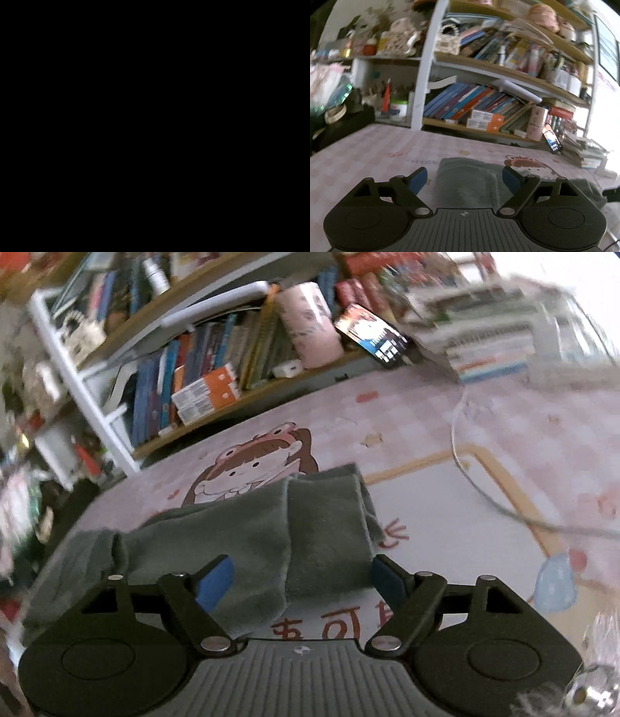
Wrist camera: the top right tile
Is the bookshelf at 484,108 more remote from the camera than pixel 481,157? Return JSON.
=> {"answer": true}
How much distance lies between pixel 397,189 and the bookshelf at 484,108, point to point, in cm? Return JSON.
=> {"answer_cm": 62}
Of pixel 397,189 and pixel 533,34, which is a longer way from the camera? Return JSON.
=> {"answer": "pixel 533,34"}
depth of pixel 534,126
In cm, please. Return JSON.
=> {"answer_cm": 63}
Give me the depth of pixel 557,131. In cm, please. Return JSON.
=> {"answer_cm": 71}
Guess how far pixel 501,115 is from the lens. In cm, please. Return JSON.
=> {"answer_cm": 62}
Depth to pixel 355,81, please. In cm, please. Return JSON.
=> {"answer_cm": 56}
